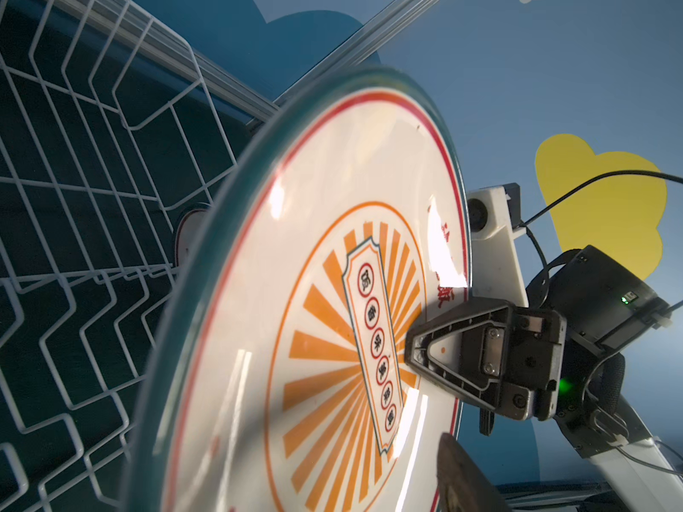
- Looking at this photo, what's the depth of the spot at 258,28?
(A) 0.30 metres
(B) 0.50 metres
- (B) 0.50 metres
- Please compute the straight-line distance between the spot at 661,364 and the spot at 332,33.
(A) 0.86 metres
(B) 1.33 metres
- (A) 0.86 metres
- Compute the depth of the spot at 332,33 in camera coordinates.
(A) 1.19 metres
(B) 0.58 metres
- (B) 0.58 metres
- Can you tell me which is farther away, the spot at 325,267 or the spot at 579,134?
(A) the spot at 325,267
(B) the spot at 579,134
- (B) the spot at 579,134
